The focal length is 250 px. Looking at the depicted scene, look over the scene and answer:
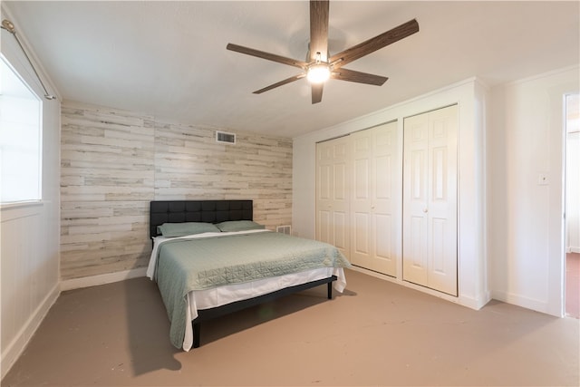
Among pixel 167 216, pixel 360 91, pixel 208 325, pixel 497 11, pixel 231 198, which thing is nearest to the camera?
pixel 497 11

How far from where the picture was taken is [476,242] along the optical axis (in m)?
2.59

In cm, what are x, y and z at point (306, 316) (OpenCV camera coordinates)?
(17, 122, 245)

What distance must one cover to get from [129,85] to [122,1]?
1356 mm

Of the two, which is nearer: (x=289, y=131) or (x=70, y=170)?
(x=70, y=170)

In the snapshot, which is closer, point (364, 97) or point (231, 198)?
point (364, 97)

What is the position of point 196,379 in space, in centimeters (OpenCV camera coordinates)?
(-62, 122, 163)

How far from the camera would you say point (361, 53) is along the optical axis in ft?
5.48

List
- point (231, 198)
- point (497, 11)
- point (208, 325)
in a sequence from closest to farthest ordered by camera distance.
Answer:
point (497, 11)
point (208, 325)
point (231, 198)

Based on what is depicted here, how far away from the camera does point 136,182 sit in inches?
141

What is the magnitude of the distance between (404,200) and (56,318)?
13.1 ft

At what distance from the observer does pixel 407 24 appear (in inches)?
53.5

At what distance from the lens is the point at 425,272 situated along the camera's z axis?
119 inches

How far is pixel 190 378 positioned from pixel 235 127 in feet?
11.8

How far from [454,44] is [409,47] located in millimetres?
350

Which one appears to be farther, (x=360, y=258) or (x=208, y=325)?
(x=360, y=258)

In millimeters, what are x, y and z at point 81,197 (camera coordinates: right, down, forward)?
(-2705, 47, 3201)

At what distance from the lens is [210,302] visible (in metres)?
2.01

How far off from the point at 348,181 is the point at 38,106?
3806 millimetres

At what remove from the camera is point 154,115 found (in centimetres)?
366

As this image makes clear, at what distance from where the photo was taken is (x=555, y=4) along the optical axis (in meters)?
1.54

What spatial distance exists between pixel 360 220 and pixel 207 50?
3.02m

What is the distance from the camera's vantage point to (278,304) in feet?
8.97
